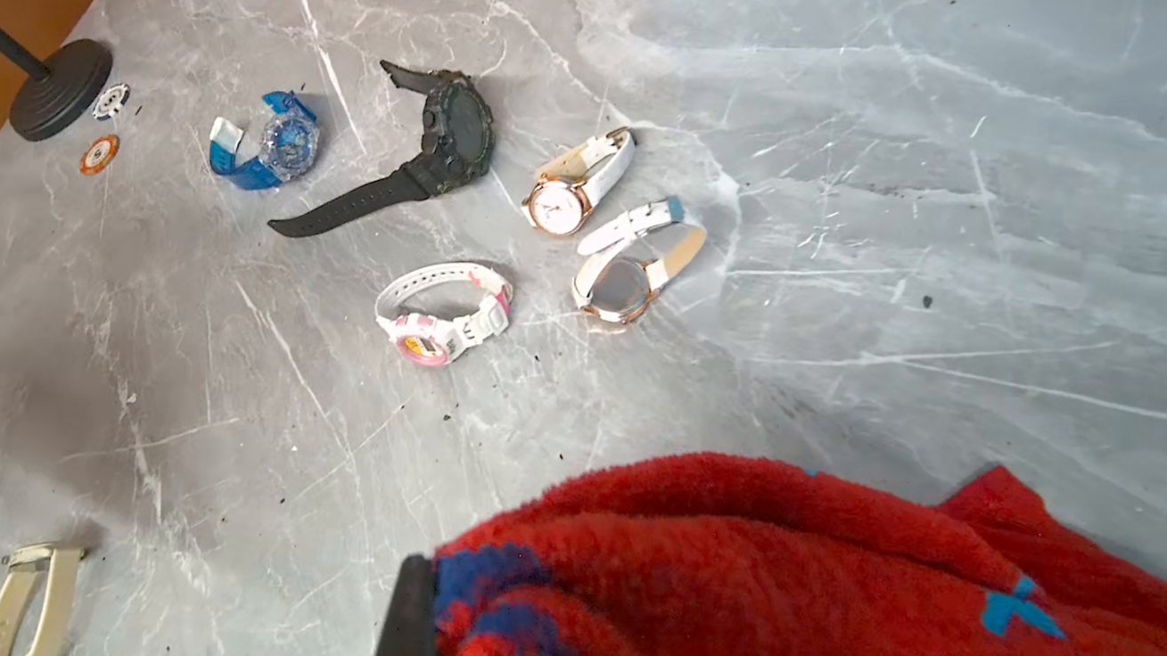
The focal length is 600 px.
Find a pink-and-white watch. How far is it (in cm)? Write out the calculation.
Pixel: (432, 340)
Endpoints: (392, 340), (499, 275)
Apparent size = sqrt((499 - 392)^2 + (340 - 275)^2) = 125 px
Actual size: about 6.1 cm
Distance from the camera = focal length * actual size / apparent size = 600 * 6.1 / 125 = 29.3 cm
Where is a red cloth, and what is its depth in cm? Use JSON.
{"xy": [1050, 648], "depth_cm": 15.2}
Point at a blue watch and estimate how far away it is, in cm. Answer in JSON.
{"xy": [283, 158], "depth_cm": 39.4}
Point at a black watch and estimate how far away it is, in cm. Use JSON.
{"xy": [450, 162], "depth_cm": 32.2}
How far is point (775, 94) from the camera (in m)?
0.309
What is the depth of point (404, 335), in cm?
29.0
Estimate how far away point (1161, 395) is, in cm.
20.1
